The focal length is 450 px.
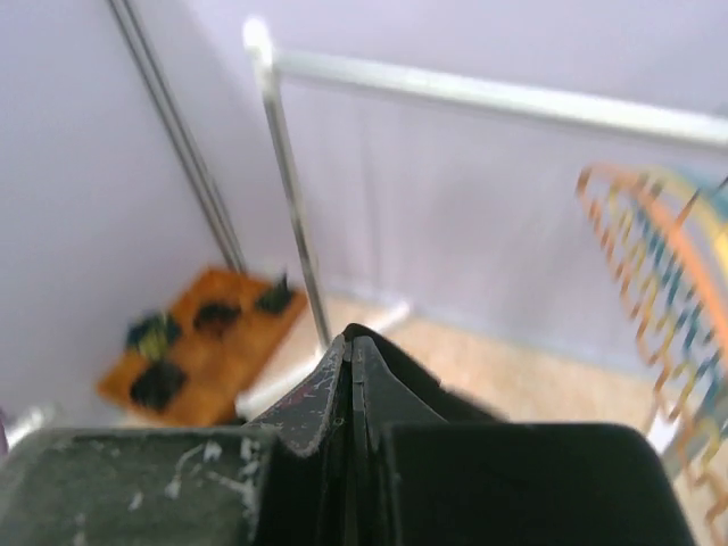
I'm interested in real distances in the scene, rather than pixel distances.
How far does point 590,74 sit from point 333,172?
420 mm

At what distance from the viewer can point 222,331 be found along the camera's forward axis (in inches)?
33.77

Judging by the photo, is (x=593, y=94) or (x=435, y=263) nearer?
(x=593, y=94)

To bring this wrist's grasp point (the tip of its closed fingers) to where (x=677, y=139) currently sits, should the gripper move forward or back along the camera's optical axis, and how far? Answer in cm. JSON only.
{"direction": "forward", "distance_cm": 12.6}

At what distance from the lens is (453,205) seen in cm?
72.0

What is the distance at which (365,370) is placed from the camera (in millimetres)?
105

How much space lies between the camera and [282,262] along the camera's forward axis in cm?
103.2

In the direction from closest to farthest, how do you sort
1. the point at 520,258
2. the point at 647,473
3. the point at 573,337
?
the point at 647,473, the point at 520,258, the point at 573,337

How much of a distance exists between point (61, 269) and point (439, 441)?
843mm

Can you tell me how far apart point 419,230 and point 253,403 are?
425 mm

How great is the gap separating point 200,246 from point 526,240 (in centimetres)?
67.6

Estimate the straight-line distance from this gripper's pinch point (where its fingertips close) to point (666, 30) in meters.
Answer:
0.517

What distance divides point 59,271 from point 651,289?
92.4cm

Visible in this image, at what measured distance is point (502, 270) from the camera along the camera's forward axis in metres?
0.766

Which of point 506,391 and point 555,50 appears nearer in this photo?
point 555,50

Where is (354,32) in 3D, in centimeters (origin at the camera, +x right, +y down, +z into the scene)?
(-1.3, -32.7, 59.2)

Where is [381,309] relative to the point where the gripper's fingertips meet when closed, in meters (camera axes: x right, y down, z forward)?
(0.040, 0.048, 0.769)

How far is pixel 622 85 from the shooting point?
1.650ft

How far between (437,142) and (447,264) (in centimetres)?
24.1

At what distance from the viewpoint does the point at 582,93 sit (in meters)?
0.527

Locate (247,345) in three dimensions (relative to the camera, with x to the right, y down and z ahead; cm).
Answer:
(-22.3, 13.1, 85.2)

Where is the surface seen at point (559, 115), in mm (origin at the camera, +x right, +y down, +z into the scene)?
(136, -113, 309)

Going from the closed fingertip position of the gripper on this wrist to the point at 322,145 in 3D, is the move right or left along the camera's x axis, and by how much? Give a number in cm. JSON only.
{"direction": "left", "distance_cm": 6.6}

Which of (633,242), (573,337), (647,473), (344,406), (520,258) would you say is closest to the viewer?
(647,473)

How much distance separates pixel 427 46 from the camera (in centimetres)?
56.7

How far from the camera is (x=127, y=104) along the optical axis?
29.40 inches

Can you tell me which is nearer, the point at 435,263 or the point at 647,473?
the point at 647,473
